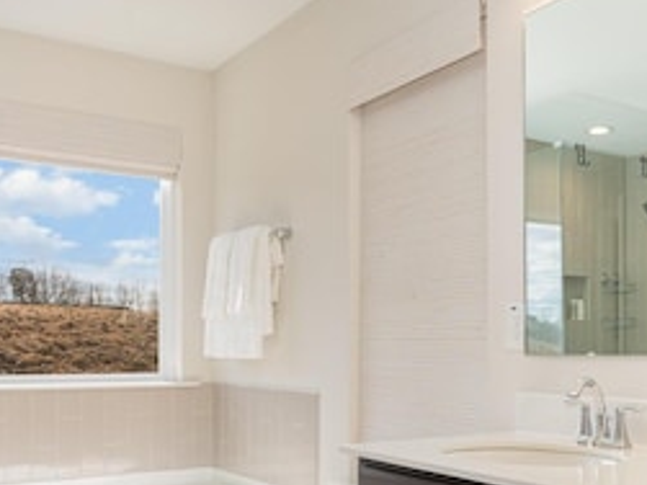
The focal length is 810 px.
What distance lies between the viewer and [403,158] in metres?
2.79

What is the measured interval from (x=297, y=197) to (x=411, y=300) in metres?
0.92

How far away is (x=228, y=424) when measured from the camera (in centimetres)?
397

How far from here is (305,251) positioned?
3.33 metres

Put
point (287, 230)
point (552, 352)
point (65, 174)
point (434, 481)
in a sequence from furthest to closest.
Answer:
point (65, 174) → point (287, 230) → point (552, 352) → point (434, 481)

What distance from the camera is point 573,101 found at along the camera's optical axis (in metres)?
2.06

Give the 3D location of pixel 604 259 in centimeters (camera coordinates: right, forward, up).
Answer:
(71, 197, -4)

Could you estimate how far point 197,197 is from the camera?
13.9 feet

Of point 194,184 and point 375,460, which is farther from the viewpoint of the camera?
point 194,184

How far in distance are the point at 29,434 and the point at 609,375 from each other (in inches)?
108

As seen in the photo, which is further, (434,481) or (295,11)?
(295,11)

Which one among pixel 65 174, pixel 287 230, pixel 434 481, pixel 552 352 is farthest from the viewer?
pixel 65 174

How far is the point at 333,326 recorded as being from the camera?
310cm

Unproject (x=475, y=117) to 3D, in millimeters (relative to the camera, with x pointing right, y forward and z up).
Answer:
(464, 2453, 369)

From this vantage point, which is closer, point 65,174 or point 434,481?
point 434,481

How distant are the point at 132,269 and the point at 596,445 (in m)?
2.87

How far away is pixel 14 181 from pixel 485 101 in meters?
2.46

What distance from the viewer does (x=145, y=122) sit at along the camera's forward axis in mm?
4188

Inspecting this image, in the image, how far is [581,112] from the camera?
2035 millimetres

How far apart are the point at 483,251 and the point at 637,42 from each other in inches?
28.7

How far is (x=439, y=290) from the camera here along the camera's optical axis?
2.55 metres

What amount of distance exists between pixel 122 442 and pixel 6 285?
88cm

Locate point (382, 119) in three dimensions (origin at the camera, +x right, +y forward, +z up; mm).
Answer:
(222, 2927, 422)
